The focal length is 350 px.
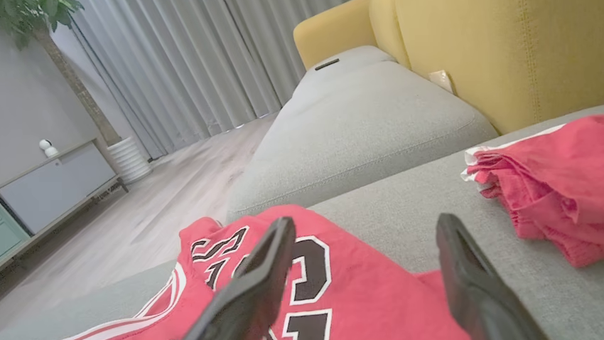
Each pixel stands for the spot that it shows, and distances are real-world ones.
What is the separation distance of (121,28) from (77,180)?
1.80 meters

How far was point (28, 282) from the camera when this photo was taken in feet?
6.70

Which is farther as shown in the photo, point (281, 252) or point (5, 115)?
point (5, 115)

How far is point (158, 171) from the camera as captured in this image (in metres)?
3.45

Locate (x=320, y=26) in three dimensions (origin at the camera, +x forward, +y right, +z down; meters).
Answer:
(2.767, 0.152, -1.086)

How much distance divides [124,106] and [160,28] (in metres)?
0.91

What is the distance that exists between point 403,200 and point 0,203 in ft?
8.36

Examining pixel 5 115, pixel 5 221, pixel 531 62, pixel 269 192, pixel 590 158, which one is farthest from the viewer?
pixel 5 115

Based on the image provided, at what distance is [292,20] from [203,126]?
1.45 m

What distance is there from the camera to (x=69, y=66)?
10.877 feet

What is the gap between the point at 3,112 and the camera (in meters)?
2.83

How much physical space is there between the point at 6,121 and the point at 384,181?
324.6 cm

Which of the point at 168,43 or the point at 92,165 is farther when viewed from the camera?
the point at 168,43

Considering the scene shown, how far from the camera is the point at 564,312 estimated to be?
0.17 m

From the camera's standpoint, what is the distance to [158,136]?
413.5 centimetres

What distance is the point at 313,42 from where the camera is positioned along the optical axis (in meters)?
2.83

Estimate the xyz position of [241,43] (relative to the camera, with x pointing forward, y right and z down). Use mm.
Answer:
(3694, -578, -1241)

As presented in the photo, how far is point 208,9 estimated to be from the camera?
11.885 ft

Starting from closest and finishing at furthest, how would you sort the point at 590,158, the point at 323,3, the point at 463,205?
the point at 590,158
the point at 463,205
the point at 323,3

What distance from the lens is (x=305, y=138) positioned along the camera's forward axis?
2.659 feet

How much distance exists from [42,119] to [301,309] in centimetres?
357.4

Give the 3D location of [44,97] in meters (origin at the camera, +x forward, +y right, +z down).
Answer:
(3.218, -2.077, -0.584)

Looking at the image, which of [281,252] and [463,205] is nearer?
[281,252]
